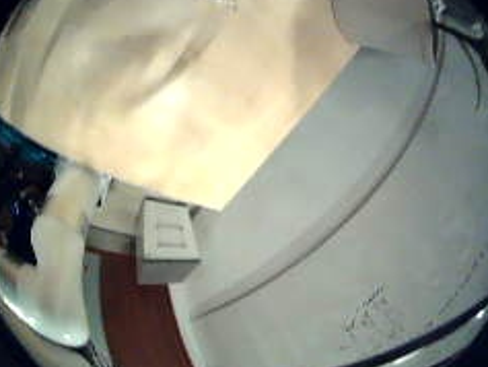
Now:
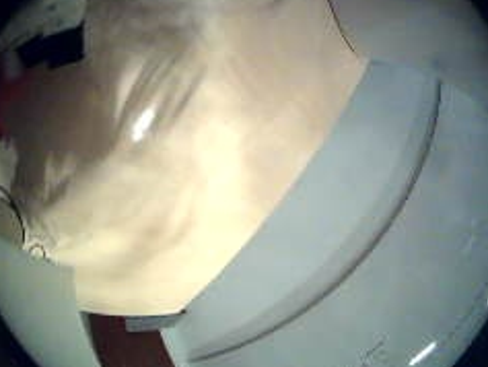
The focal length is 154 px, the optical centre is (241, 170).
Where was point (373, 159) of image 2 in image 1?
[374, 128]
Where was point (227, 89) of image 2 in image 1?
[292, 47]
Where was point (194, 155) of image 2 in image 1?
[277, 68]
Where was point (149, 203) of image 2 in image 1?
[255, 83]
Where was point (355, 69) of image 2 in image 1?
[349, 50]
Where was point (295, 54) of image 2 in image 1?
[317, 39]
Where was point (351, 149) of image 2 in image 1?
[357, 119]
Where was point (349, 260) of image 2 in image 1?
[351, 206]
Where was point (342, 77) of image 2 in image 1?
[341, 53]
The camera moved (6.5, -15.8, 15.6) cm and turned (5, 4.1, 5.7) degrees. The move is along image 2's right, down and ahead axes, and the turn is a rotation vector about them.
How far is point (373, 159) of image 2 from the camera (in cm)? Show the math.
Same point in image 1: (374, 128)
Lens distortion: too large to triangulate
Estimated depth: about 45.3 cm
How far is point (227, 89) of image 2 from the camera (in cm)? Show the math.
Same point in image 1: (292, 47)
Lens distortion: too large to triangulate
Estimated depth: about 9.8 cm
